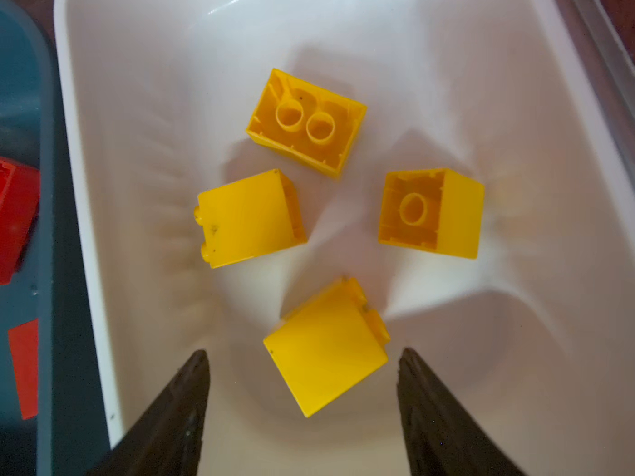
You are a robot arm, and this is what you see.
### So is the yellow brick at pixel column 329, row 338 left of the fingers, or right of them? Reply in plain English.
To grasp the yellow brick at pixel column 329, row 338, the jaws have to slide right.

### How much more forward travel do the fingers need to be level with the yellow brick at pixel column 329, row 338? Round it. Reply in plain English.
The along-axis distance from the fingertips to the yellow brick at pixel column 329, row 338 works out to 2 cm.

